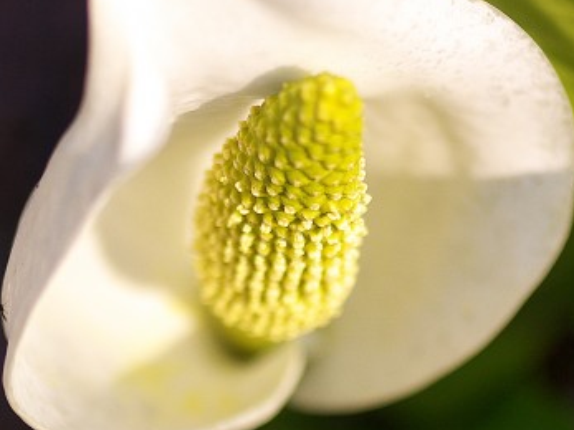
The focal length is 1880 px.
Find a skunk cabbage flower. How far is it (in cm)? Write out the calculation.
Location: (272, 187)
Edges: (9, 331), (530, 43)
Span in pixels = sqrt((530 - 9)**2 + (331 - 43)**2) = 595 px
Actual span ~ 7.8 cm
Distance from the camera = focal length * actual span / span in pixels = 1880 * 7.8 / 595 = 24.6 cm
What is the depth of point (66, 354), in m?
0.251
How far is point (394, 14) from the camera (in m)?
0.218
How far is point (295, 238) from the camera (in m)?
0.243
